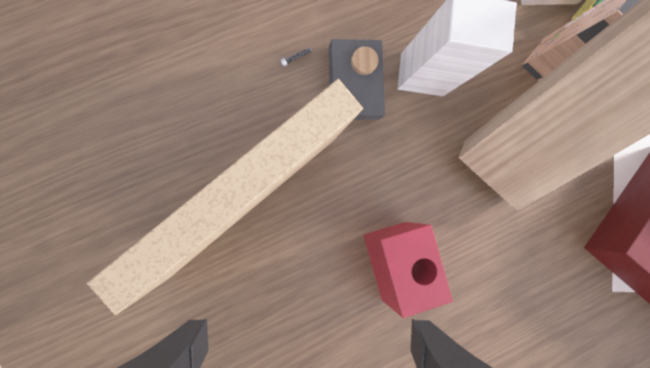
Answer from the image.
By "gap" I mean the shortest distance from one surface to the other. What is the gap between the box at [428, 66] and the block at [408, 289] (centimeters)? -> 12.1
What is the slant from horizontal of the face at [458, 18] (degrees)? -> 0
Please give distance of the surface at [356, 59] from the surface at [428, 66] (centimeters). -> 6.5
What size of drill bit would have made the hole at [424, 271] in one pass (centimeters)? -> 2.1
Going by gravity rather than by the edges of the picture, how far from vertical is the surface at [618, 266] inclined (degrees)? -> 0
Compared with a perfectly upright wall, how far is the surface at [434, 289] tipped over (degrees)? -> 90
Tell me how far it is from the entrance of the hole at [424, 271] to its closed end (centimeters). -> 3.5
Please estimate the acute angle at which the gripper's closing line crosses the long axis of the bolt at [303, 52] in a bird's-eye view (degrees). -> 29
